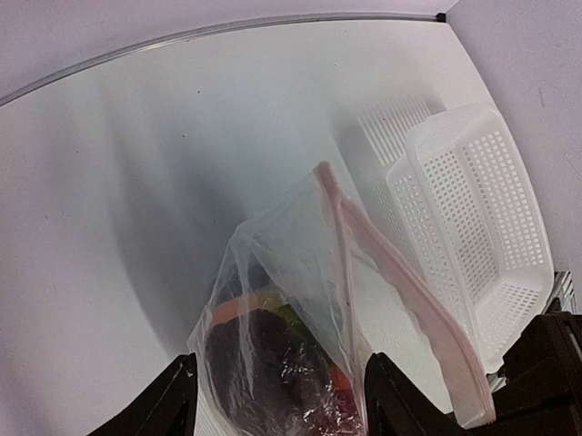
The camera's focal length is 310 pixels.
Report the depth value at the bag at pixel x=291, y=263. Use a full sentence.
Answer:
Looking through the camera, the bag at pixel x=291, y=263 is about 367 millimeters away.
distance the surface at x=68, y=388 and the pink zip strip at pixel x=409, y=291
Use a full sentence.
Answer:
The actual distance between the surface at x=68, y=388 and the pink zip strip at pixel x=409, y=291 is close to 463 millimeters.
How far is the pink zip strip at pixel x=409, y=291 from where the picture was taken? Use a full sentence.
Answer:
Along the camera's viewing axis, the pink zip strip at pixel x=409, y=291 is 414 millimeters out.
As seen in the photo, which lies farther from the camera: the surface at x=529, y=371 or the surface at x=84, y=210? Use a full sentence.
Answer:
Measured from the camera, the farther of the surface at x=529, y=371 and the surface at x=84, y=210 is the surface at x=84, y=210.
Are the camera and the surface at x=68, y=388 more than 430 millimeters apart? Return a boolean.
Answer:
false
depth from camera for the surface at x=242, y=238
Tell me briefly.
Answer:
The surface at x=242, y=238 sits 349 millimeters from the camera.
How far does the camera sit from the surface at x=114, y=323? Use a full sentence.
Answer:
The z-distance from the camera to the surface at x=114, y=323 is 287 millimeters.
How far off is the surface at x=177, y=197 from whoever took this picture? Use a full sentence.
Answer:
In this image, the depth of the surface at x=177, y=197 is roughly 334 millimeters.
